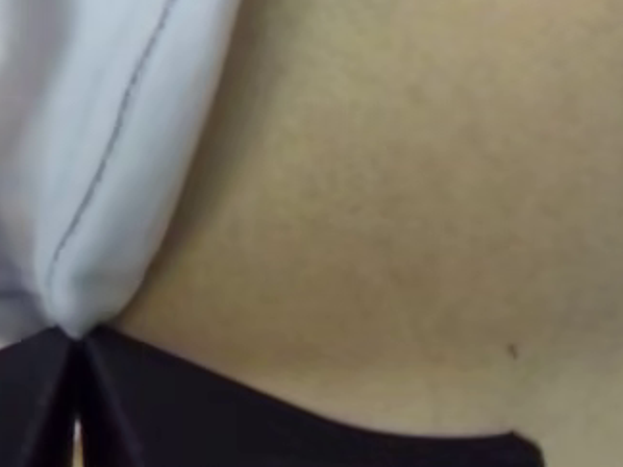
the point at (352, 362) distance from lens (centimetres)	12
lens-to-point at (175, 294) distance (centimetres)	11
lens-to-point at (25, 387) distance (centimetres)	7
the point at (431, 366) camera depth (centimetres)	12
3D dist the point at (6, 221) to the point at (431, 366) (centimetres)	8
